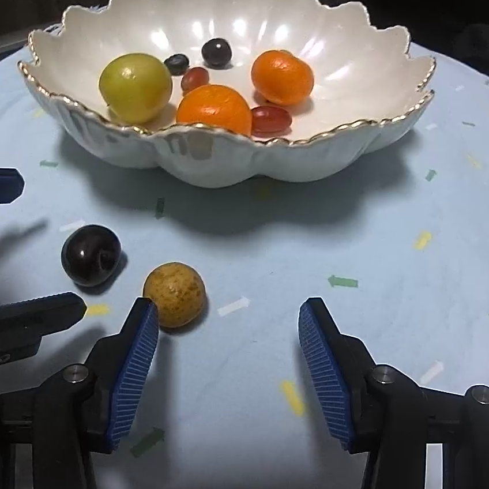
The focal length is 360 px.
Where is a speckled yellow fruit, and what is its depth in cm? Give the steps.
Pixel: (175, 287)
Endpoints: (160, 266), (191, 320)
Size in pixels = √((191 − 160)² + (320 − 266)²) = 62 px
True size ≈ 2.5 cm
Distance from the camera = focal length × true size ÷ size in pixels = 360 × 2.5 ÷ 62 = 14.5 cm
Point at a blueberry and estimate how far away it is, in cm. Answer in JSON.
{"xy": [91, 254], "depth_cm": 14.4}
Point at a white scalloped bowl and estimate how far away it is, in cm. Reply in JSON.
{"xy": [370, 94], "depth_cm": 23.6}
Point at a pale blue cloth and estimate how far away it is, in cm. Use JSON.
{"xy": [245, 477], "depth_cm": 10.1}
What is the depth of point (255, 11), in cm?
31.1
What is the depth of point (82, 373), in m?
0.075
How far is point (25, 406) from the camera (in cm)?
6.6
